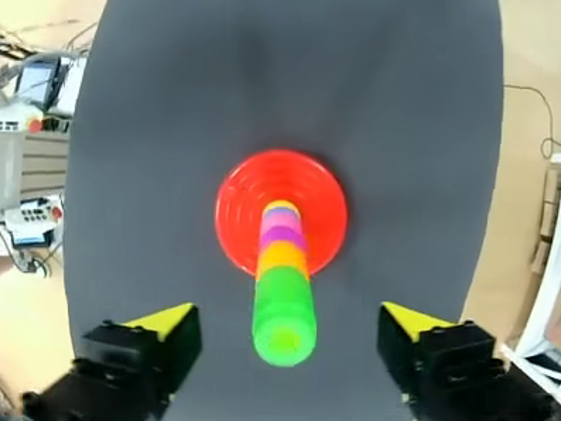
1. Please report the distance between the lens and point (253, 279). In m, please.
Approximately 0.408 meters.
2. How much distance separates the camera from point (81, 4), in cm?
Approximately 100.3 centimeters.
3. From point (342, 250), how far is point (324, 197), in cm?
Approximately 8.4 centimeters.
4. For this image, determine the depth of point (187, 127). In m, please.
Approximately 0.383 meters.
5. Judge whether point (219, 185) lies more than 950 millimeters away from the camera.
No.
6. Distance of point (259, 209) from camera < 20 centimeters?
No.
